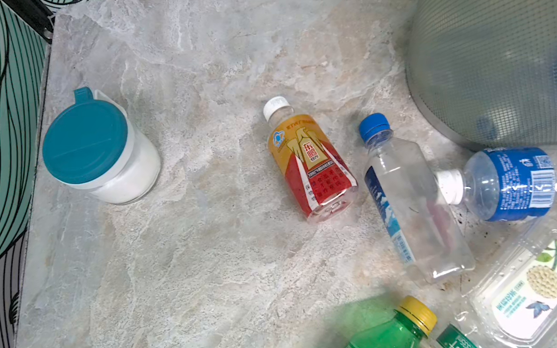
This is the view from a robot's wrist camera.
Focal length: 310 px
The spot at pixel (295, 234) has a depth from the camera of 0.32 m.
In this image, the depth of the spot at pixel (46, 163) is roughly 0.31 m.
Comparing the spot at pixel (517, 344) and the spot at pixel (20, 198), the smaller distance from the camera belongs to the spot at pixel (517, 344).
The real-world distance between the spot at pixel (20, 198) and the spot at pixel (517, 344) is approximately 0.58 m.
From the spot at pixel (257, 144) to the spot at pixel (295, 234) it is 0.11 m.
The spot at pixel (257, 144) appears at a camera distance of 0.37 m.
The segment joining the spot at pixel (248, 243) and the spot at pixel (46, 163) has a length of 0.21 m.
